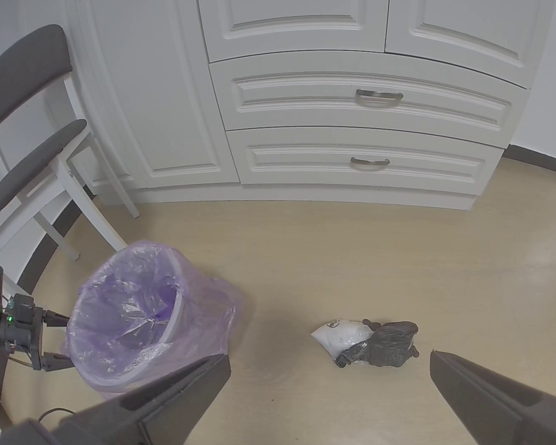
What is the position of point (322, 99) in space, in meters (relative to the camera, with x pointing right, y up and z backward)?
(0.094, 0.296, -0.485)

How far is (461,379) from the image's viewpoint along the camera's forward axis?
0.154ft

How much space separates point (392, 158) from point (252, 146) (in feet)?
1.291

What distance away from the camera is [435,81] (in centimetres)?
37.3

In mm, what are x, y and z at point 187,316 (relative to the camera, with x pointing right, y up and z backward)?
(-121, -116, -264)

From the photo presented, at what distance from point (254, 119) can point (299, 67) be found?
0.579ft

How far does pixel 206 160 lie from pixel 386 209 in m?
0.598

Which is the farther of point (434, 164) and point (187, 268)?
point (434, 164)

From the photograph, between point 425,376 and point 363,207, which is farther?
point 363,207

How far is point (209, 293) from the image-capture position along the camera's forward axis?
0.318 m

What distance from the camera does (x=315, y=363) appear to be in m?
0.384

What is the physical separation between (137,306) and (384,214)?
68.5 cm

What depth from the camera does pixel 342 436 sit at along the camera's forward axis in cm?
27.2

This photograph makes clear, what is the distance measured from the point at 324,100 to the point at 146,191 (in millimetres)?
754

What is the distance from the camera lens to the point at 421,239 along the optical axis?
1.789 ft

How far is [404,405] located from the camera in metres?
0.280

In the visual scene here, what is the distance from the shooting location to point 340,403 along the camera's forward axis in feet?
1.038

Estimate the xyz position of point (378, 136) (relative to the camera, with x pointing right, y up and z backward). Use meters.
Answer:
(0.249, 0.229, -0.512)

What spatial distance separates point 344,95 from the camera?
1.522ft

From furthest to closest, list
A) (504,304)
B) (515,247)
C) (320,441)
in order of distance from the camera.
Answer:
(515,247)
(504,304)
(320,441)

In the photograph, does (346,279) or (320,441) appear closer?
(320,441)

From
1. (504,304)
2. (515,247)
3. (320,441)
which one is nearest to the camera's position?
(320,441)

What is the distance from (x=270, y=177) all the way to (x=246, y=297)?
365 millimetres
